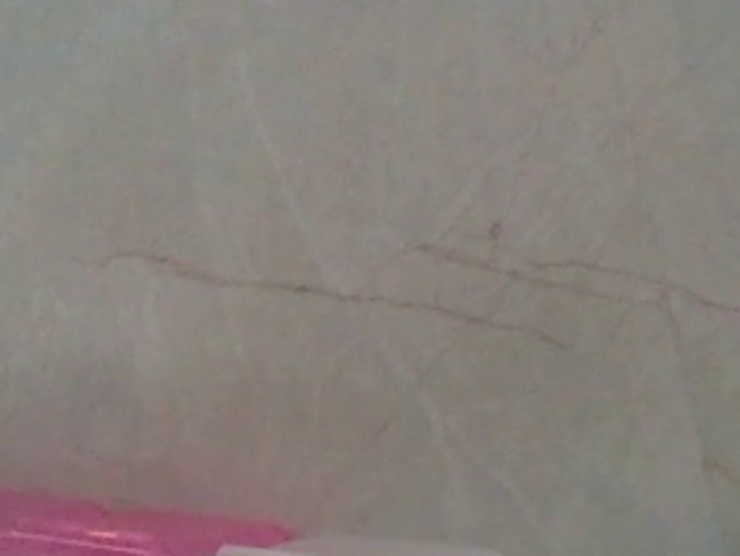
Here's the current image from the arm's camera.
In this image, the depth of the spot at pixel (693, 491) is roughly 10 cm.
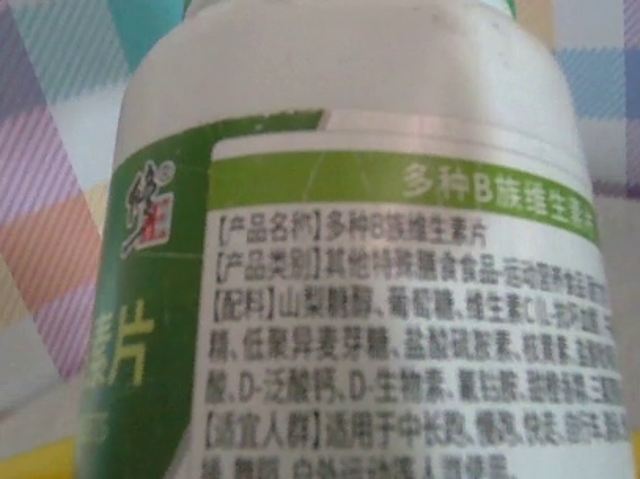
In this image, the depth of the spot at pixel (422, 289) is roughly 4 cm.
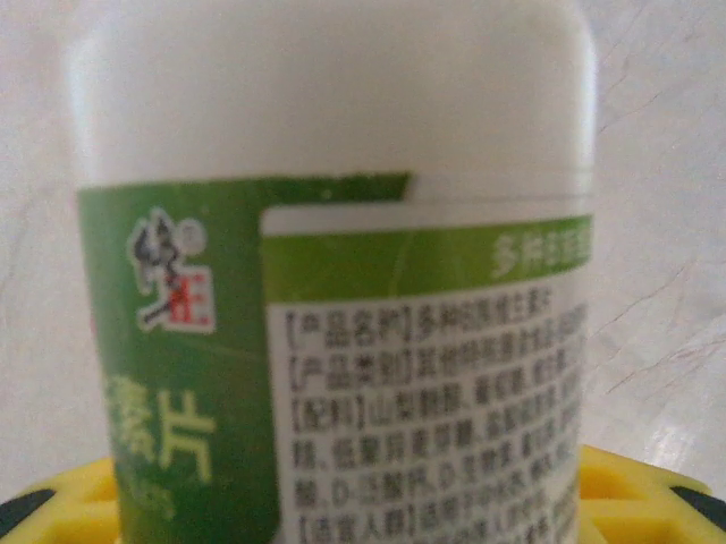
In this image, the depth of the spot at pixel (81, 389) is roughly 19 cm.
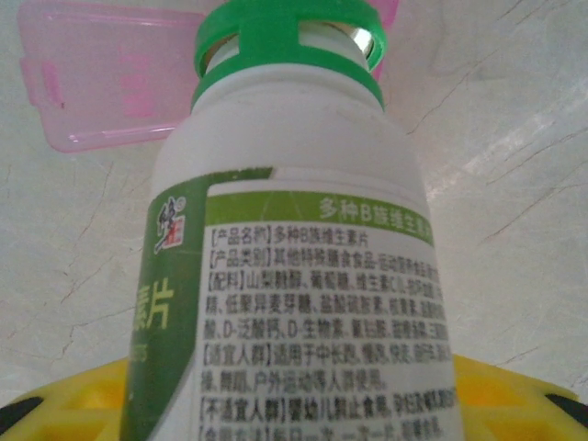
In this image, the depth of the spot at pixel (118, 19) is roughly 11 cm.
